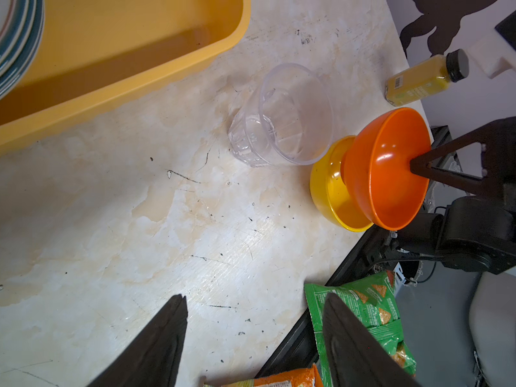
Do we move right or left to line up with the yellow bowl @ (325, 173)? Right.
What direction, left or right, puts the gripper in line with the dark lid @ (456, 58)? Right.
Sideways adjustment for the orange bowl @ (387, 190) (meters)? 0.16 meters right.
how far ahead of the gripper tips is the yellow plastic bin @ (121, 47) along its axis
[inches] Approx. 7 inches.
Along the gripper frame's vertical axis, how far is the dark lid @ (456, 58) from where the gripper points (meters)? 0.10 meters up.
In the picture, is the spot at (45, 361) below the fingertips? Yes.
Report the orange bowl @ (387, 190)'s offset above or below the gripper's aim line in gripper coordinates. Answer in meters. 0.03 meters down.
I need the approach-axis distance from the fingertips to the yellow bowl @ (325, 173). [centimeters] Approx. 16 centimeters.
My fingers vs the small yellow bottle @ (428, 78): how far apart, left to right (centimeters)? 29 centimeters right.
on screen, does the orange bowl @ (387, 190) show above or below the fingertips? Above.
